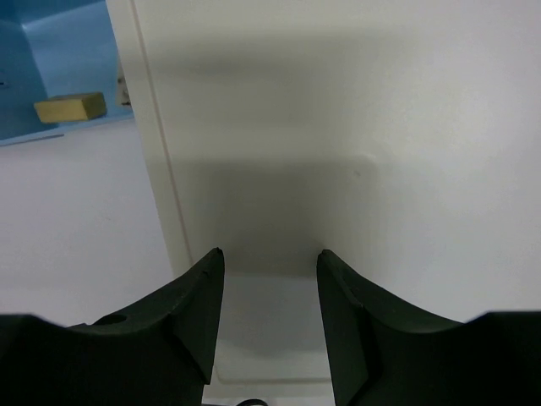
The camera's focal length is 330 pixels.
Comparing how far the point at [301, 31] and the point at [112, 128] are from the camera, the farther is the point at [112, 128].
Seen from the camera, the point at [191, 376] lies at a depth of 0.09 m.
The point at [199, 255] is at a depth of 0.16 m.
